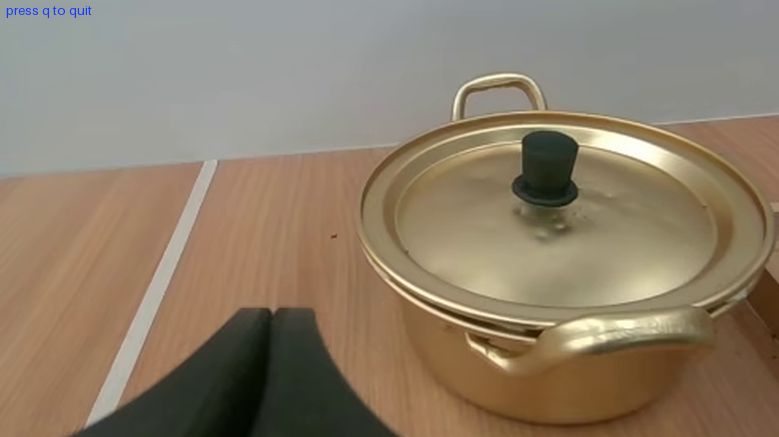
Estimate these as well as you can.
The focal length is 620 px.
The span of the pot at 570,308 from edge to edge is 16.4 cm.
